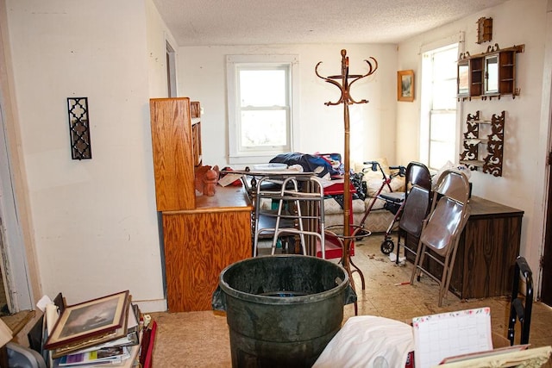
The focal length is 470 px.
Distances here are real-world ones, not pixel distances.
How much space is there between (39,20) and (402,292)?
3261 millimetres

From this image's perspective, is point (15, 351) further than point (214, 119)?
No

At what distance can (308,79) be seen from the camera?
5953mm

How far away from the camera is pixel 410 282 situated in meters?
3.94

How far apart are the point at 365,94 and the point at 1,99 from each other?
432cm

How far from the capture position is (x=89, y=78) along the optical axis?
10.4ft

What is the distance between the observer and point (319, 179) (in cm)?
367

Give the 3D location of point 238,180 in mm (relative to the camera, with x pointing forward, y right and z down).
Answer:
(4355, -345, -32)

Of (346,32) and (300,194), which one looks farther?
(346,32)

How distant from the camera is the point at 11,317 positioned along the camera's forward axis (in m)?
2.96

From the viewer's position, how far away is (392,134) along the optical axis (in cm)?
619

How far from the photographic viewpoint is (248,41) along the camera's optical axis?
18.3 feet

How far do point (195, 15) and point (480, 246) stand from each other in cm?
294

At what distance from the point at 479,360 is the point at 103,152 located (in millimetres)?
2754

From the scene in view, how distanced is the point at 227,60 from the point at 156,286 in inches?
128

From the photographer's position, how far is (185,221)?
3359 mm

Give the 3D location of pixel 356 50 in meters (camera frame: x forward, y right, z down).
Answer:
(5.96, 1.02, -1.68)

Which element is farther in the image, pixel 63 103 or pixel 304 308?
pixel 63 103

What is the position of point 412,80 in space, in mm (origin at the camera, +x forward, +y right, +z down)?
(5566, 1608, -1218)

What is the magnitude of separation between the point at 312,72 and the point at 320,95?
0.30 metres

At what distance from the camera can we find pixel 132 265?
3.42 metres

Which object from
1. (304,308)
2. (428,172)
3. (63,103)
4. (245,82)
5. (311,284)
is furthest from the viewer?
(245,82)

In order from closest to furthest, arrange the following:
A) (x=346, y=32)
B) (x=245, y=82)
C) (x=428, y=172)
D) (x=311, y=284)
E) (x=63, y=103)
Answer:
(x=311, y=284) < (x=63, y=103) < (x=428, y=172) < (x=346, y=32) < (x=245, y=82)
